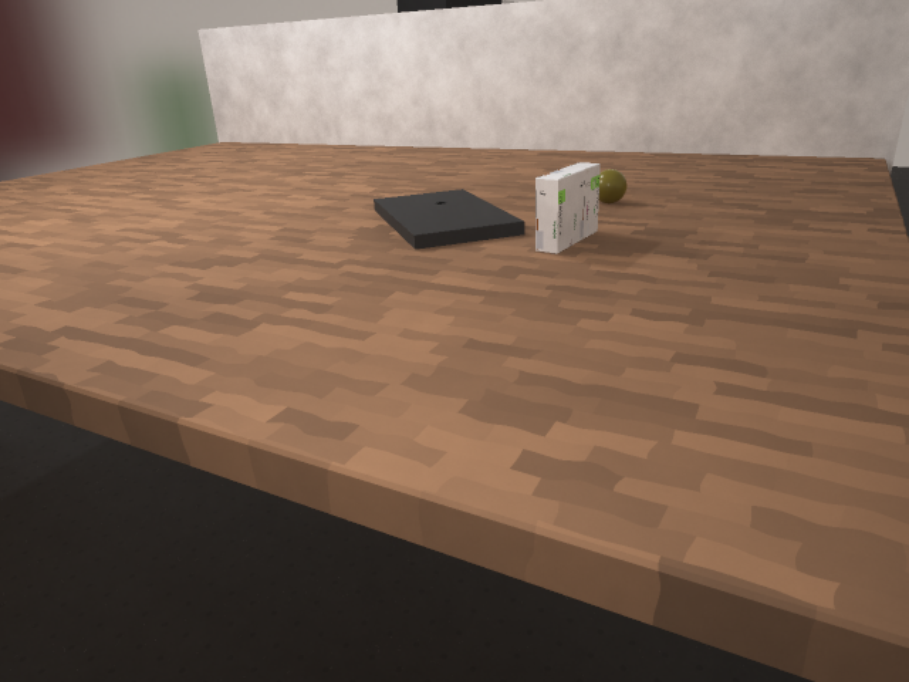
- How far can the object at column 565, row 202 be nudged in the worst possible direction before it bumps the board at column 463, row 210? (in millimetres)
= 37
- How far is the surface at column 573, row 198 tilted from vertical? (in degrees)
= 0
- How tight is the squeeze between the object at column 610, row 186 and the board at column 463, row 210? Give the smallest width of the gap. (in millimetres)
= 123
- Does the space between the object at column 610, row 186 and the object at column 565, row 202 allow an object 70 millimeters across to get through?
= yes
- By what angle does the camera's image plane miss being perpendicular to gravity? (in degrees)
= 66
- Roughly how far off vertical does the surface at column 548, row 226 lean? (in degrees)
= 0
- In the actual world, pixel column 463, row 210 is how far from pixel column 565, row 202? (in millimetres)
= 149
